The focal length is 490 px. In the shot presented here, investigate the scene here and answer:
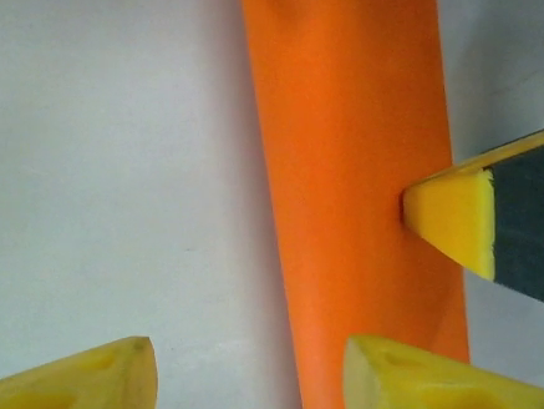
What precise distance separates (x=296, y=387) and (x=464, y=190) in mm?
86

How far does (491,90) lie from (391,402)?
0.564ft

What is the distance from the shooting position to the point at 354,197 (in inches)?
6.28

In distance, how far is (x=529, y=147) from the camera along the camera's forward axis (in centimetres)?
14.9

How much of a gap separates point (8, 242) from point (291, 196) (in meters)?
0.080

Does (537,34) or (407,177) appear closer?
(407,177)

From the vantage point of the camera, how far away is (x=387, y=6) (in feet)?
0.547

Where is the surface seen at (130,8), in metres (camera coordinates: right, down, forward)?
(-0.039, -0.054, 0.129)

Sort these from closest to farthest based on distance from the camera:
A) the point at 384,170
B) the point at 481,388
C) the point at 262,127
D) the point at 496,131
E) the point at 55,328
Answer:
the point at 481,388 < the point at 55,328 < the point at 262,127 < the point at 384,170 < the point at 496,131

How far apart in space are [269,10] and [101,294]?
93 mm

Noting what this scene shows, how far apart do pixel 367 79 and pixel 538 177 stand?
0.058 m

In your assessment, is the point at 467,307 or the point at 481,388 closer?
the point at 481,388

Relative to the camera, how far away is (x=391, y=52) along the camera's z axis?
17.0 centimetres

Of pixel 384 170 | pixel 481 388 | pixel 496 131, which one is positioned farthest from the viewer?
pixel 496 131

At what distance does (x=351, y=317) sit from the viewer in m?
0.162

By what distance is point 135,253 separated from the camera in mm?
137

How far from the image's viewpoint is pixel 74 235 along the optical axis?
128 mm

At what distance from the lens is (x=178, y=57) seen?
137 millimetres

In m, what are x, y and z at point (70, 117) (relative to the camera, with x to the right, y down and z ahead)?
(-0.053, -0.023, 0.124)

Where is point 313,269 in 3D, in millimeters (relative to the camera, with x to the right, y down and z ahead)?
(12, 20, 154)

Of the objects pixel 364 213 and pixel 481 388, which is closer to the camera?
pixel 481 388

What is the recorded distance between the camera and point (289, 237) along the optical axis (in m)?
0.153

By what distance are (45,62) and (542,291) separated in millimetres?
152
